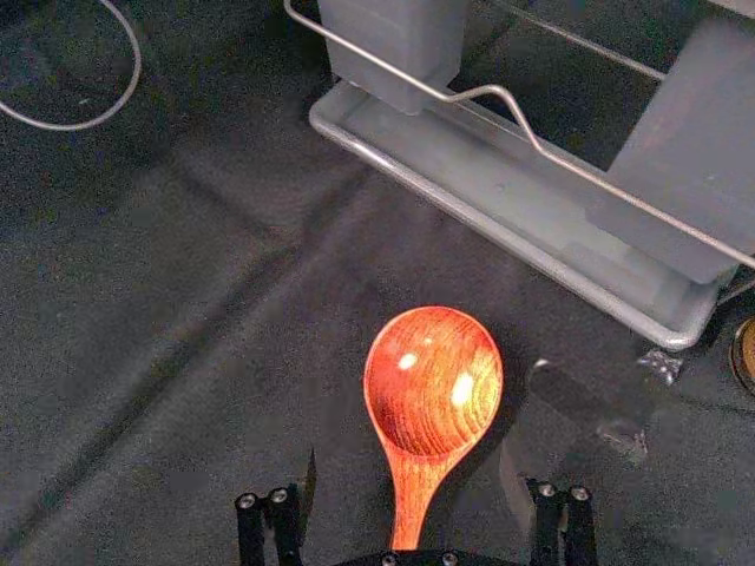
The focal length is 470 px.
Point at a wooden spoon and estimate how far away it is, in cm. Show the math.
Position in the image: (433, 372)
Edges: (379, 435), (495, 414)
Apparent size = √((495 − 379)² + (435 − 414)²) = 118 px
Real size ≈ 5.1 cm
Distance from the camera = focal length × real size ÷ apparent size = 470 × 5.1 ÷ 118 = 20.3 cm
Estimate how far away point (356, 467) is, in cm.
21.7
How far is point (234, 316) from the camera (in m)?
0.248
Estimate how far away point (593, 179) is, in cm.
17.3
